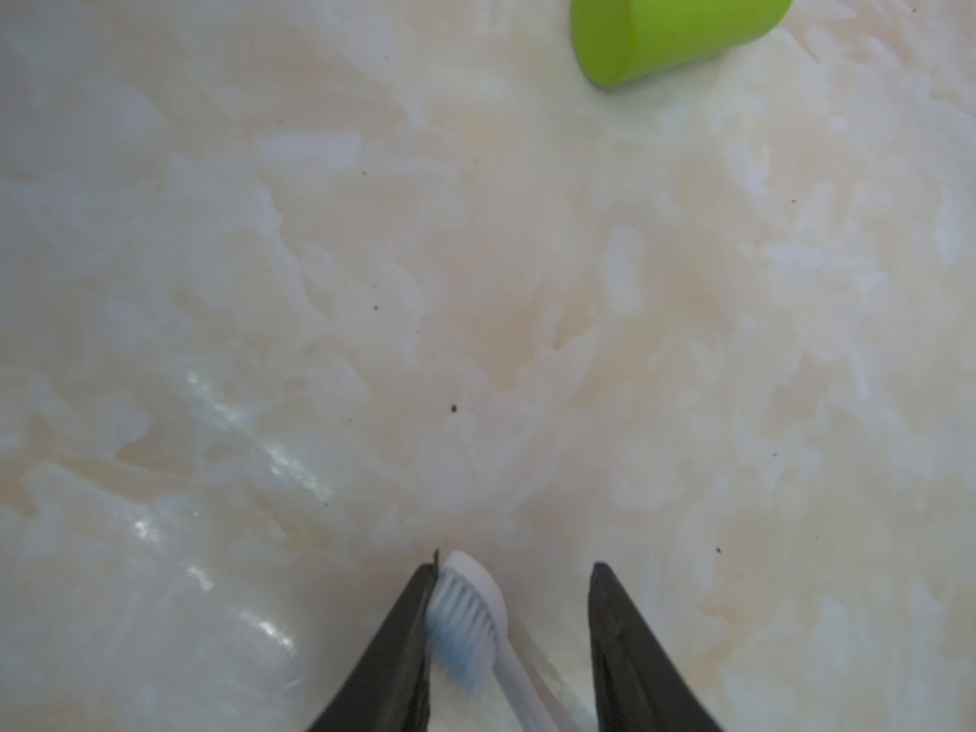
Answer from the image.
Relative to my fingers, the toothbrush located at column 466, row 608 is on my left.
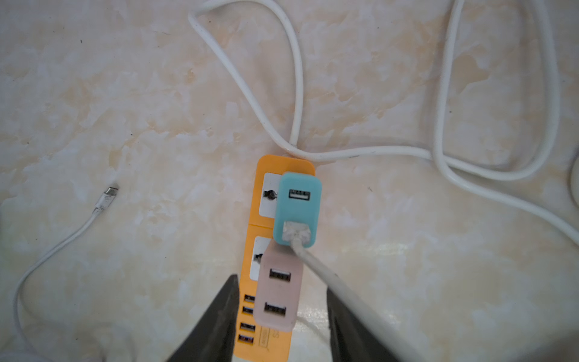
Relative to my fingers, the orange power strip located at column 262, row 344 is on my left.
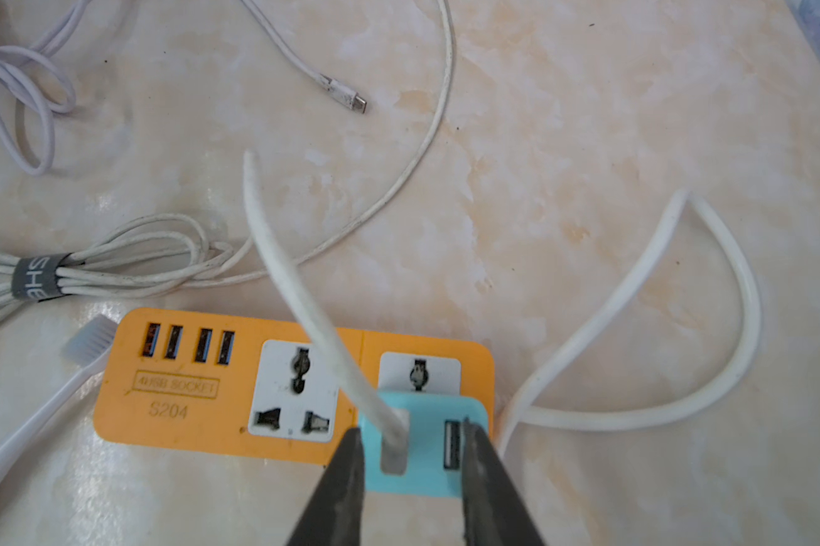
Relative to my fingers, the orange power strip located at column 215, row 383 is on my left.
